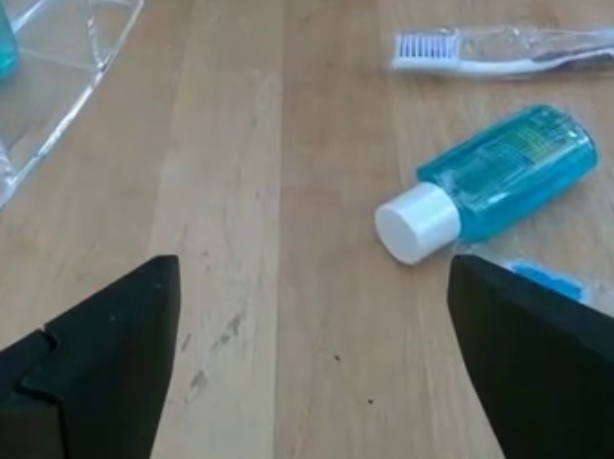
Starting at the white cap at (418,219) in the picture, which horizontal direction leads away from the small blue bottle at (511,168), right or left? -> Left
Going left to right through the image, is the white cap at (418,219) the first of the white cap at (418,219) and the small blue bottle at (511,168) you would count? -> Yes
